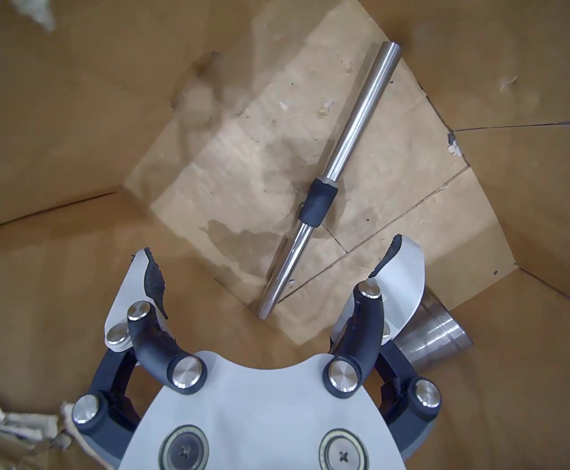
| pixel (399, 139) observed depth | 0.148 m |
| closer: pixel (125, 414) or pixel (210, 36) | pixel (125, 414) |
| depth reading for pixel (451, 35) | 0.089 m |
| sensor-to-pixel (53, 430) distance | 0.066 m |
| depth of pixel (383, 290) | 0.082 m |
| estimated depth of pixel (121, 334) | 0.076 m |
